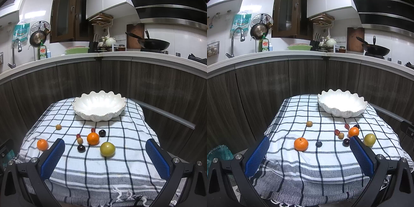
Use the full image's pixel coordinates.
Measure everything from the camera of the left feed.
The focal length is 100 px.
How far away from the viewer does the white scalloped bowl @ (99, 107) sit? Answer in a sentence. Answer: Its depth is about 58.4 cm.
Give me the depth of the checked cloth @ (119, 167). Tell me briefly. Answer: About 24.1 cm from the camera.
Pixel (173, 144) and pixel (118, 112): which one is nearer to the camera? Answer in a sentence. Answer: Pixel (118, 112) is closer to the camera.
